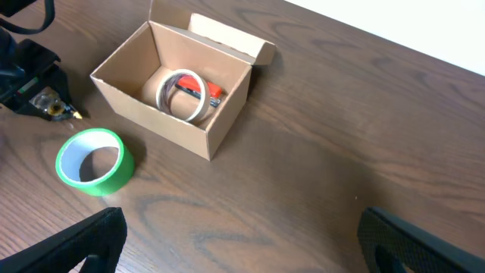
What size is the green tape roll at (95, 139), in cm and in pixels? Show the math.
Real size ≈ 9.9 cm
Edge pixels: (74, 136), (114, 192)
Size in the image = √((114 - 74)² + (192 - 136)²) = 69 px
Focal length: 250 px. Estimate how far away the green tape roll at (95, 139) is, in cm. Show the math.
Distance from the camera = focal length · real size / size in the image = 250 · 9.9 / 69 = 35.9 cm
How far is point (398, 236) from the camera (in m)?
0.07
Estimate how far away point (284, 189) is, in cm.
38.7
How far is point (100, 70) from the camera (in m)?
0.35
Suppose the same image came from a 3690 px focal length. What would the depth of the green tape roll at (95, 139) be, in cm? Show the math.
Distance from the camera = focal length · real size / size in the image = 3690 · 9.9 / 69 = 529.4 cm
